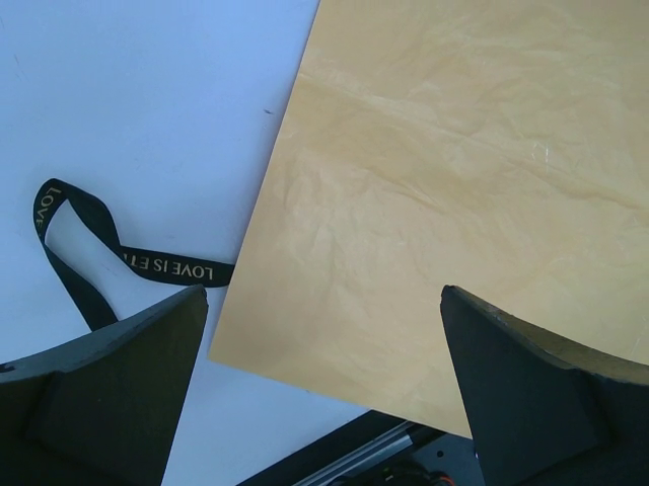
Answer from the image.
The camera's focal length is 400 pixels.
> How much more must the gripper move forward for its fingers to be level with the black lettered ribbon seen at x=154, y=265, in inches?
4.4
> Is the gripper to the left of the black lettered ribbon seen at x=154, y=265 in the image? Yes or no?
no
